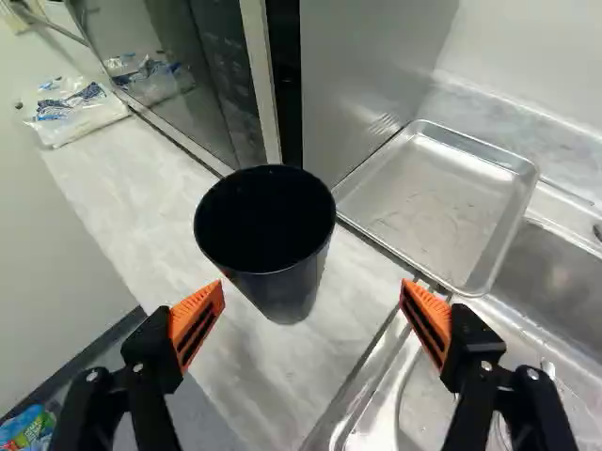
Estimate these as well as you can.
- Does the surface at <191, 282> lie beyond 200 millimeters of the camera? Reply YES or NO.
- YES
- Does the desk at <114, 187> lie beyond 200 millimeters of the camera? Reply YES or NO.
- YES
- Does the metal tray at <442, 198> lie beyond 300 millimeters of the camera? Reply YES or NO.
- YES
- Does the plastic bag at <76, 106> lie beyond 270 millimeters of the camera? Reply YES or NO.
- YES
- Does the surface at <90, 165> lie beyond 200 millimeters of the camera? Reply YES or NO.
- YES
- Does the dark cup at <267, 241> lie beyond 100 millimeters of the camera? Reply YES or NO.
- YES
